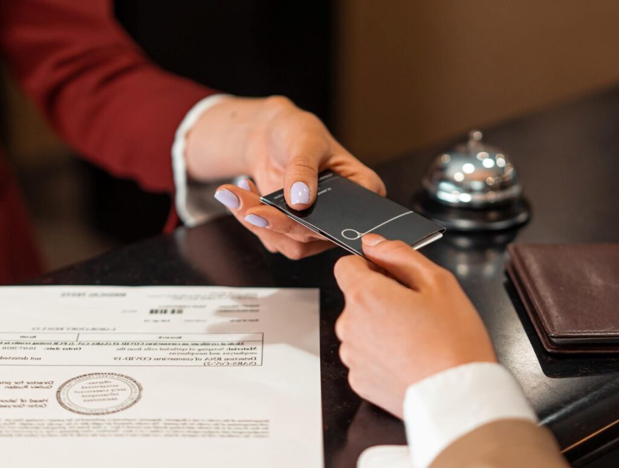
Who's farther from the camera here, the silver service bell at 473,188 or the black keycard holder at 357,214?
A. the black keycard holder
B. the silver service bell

B

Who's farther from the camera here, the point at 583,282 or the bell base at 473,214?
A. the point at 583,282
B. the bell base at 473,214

B

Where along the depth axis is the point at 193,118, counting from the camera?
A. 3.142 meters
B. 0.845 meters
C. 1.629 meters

B

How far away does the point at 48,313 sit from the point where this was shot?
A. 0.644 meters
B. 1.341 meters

A

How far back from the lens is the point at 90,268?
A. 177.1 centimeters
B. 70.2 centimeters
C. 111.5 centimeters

B

